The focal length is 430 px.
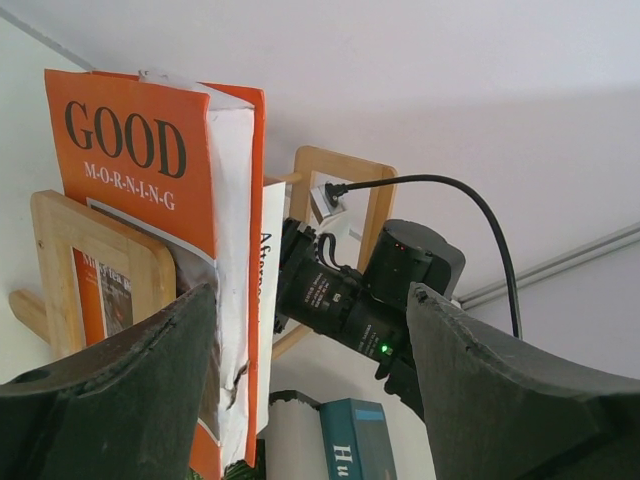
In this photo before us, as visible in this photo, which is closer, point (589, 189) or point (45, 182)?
point (45, 182)

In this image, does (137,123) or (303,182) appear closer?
(137,123)

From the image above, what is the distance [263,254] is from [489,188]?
0.615m

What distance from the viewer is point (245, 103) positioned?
22.5 centimetres

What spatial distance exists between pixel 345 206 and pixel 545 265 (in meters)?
0.744

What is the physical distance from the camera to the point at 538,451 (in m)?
0.063

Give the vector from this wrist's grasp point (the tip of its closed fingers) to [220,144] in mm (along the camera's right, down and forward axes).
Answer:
(-47, -66, 66)

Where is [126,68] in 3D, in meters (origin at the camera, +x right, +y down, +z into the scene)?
(-0.277, -0.245, 0.607)

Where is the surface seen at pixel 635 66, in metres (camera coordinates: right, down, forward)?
(0.439, -0.241, 0.597)

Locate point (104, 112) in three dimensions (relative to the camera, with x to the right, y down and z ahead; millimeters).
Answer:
(-133, -78, 261)

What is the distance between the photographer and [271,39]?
1.878ft

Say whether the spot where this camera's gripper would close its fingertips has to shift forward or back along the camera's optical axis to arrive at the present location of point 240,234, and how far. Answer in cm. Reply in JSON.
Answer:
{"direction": "forward", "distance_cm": 9.4}

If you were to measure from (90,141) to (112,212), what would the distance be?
4.8 centimetres

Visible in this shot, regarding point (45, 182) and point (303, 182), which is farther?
point (303, 182)

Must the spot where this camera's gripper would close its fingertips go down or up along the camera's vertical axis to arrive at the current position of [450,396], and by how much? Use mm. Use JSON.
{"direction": "down", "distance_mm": 19}

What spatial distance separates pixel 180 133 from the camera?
224mm

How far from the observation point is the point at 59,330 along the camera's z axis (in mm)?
349

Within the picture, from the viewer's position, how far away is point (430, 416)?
119 mm

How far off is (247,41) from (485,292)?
80.7cm

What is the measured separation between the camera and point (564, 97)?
2.087 ft

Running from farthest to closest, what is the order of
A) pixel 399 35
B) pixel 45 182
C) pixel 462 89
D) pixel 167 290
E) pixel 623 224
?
pixel 623 224 → pixel 462 89 → pixel 399 35 → pixel 45 182 → pixel 167 290

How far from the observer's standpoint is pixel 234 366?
0.891 ft

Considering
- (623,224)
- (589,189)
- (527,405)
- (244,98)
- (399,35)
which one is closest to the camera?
(527,405)

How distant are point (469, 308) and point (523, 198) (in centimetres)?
38.0

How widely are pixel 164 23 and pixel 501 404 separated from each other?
2.032ft

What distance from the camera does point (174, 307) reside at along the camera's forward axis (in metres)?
0.116

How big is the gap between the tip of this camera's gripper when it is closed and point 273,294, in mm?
174
